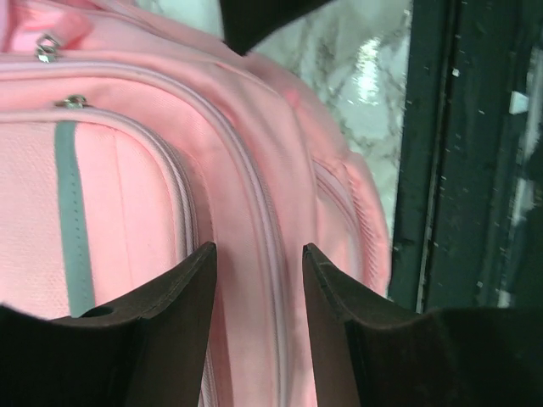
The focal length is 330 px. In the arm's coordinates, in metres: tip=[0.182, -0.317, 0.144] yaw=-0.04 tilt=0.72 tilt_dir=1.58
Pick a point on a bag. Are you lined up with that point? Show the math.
Bag: pixel (237, 170)
Going straight down, the gripper lands at: (261, 244)
Gap right in the image ≈ -0.011 m
Gap up in the image ≈ 0.035 m
Image right, in the arm's axes = (cos(yaw), sin(yaw)) = (cos(-0.04), sin(-0.04)) = (0.999, -0.040)
Image up, in the arm's axes = (-sin(yaw), cos(yaw)) = (0.040, 0.999)
Move = gap right · image right + gap up · image up = -0.011 · (0.999, -0.040) + 0.035 · (0.040, 0.999) = (-0.010, 0.035) m
Goal = tip + move = (0.182, -0.317) + (-0.010, 0.035) = (0.172, -0.282) m
Length of the move = √((-0.010)² + 0.035²) = 0.036 m
Lined up (within 0.02 m)? 0.036 ≥ 0.02, so no
